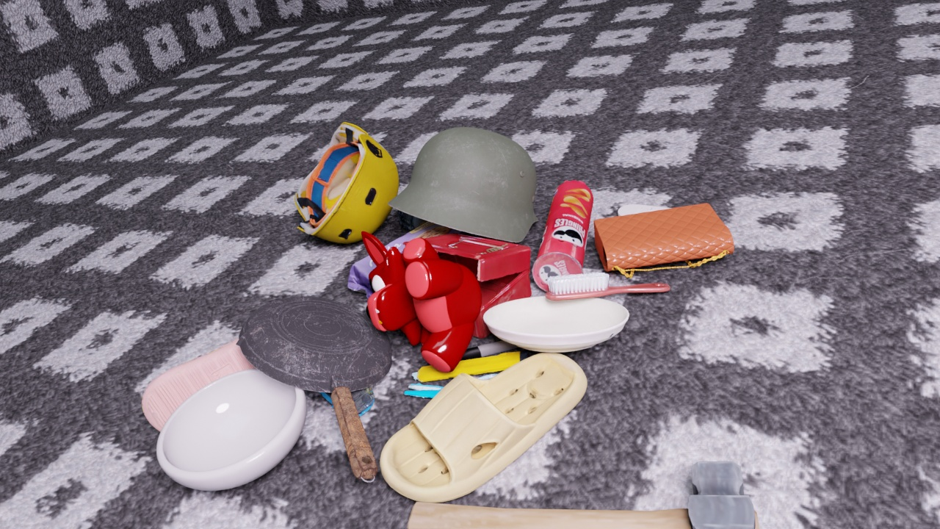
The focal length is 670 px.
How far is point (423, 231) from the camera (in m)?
1.052
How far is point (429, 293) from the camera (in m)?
0.829
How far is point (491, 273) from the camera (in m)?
0.919
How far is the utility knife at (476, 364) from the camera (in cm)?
86.9
